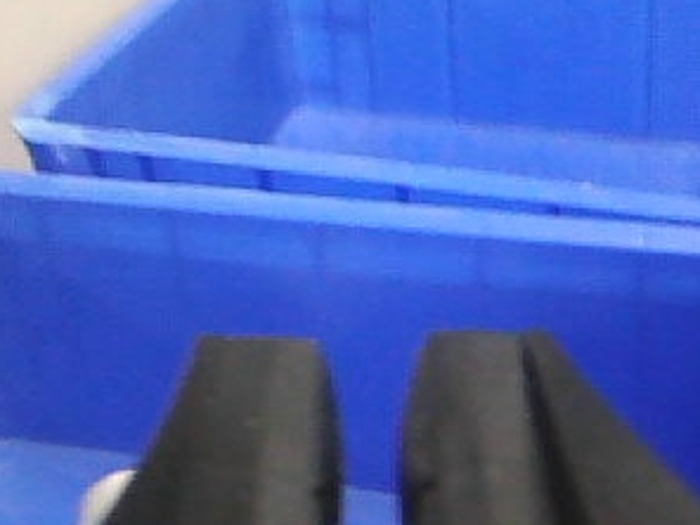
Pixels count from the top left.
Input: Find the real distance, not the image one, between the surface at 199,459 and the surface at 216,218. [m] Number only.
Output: 0.417
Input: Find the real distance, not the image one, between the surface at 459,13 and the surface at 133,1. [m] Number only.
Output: 0.222
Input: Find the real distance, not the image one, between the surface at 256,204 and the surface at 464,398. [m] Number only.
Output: 0.404
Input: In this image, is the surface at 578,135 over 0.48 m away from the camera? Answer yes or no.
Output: yes
